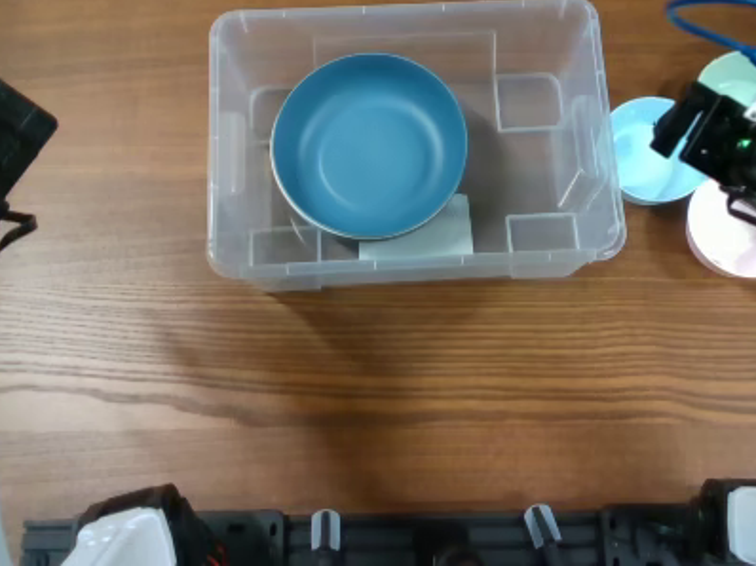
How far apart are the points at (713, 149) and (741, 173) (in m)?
0.044
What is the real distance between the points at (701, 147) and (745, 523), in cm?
30.0
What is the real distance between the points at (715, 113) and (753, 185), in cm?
7.4
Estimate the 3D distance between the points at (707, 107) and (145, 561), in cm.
57.4
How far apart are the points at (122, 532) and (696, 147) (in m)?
0.543
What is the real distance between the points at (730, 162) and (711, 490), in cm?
27.4
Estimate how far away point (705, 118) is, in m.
0.727
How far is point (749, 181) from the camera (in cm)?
68.7
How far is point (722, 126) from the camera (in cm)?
72.8
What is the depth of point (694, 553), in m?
0.735
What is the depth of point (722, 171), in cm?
72.8
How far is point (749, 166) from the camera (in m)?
0.679
